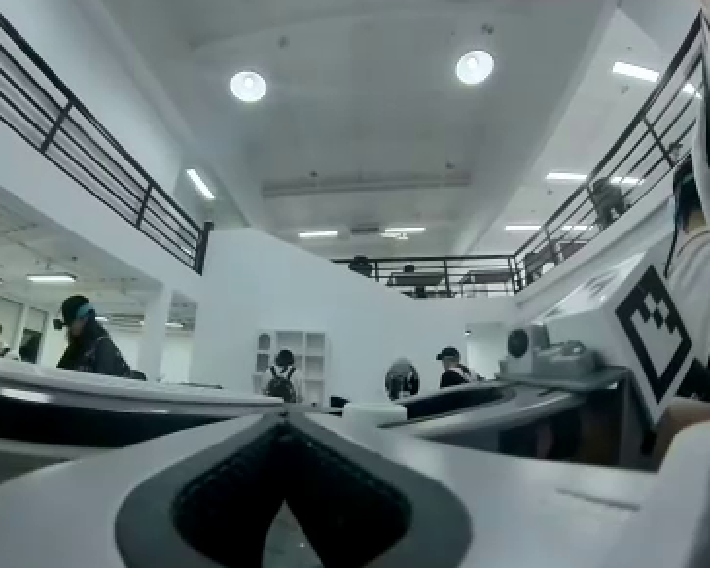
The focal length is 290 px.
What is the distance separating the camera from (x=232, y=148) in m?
5.421

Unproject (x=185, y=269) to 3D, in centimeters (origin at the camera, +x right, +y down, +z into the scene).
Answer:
(-259.0, -21.4, 401.1)

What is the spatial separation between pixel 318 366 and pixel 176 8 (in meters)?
5.527

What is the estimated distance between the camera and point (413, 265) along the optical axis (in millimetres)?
6931

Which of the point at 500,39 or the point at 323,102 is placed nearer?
the point at 500,39

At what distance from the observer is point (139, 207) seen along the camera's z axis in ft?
10.179

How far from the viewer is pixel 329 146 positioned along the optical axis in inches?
226.92

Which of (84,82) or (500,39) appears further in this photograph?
(500,39)

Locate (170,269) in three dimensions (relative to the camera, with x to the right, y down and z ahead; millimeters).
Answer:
(-2604, -195, 3612)

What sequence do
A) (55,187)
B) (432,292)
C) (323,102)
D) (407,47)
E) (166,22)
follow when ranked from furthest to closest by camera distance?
(432,292) > (323,102) > (407,47) > (166,22) > (55,187)

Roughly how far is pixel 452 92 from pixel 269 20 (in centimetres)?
326.5

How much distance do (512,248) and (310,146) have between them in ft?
24.524

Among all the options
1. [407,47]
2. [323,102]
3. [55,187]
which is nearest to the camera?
[55,187]

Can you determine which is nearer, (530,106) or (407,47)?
(407,47)

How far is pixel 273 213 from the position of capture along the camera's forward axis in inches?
305.16

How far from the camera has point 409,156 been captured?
20.088 ft

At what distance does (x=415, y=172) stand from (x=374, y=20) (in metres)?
3.495

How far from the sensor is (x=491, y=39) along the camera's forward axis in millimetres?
3679

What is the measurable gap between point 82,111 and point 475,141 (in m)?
6.604

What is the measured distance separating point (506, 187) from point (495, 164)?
3.161 ft

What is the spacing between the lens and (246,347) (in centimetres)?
405.1

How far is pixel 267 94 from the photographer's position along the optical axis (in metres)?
4.436

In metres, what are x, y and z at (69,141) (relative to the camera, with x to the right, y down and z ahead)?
(-2.828, -1.489, 1.880)
